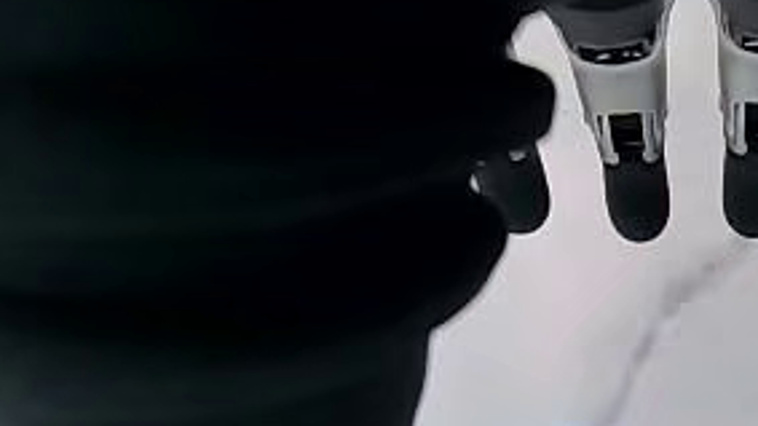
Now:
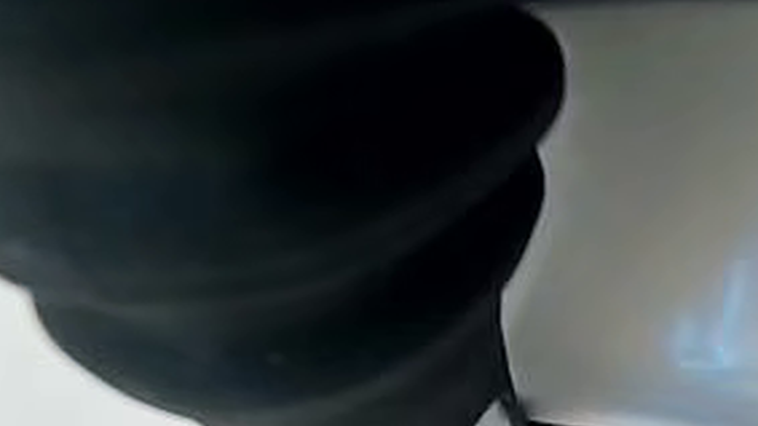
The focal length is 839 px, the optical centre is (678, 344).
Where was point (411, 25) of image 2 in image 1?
on the gripper
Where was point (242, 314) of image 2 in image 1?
on the gripper
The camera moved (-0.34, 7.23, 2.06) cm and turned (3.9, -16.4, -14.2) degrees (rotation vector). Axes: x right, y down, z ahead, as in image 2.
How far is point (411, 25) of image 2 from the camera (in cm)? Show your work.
Match in image 1: it moves with the camera, so can't triangulate
Estimated depth ≈ 5.2 cm
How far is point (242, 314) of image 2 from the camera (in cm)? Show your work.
Match in image 1: it moves with the camera, so can't triangulate
Estimated depth ≈ 6.0 cm
